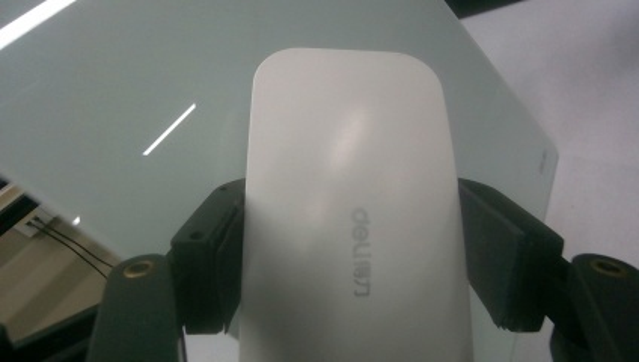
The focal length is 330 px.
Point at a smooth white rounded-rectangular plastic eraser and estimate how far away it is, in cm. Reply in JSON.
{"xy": [356, 285], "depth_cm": 7.7}
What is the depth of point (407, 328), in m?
0.076
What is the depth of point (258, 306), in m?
0.077
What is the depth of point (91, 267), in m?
1.132
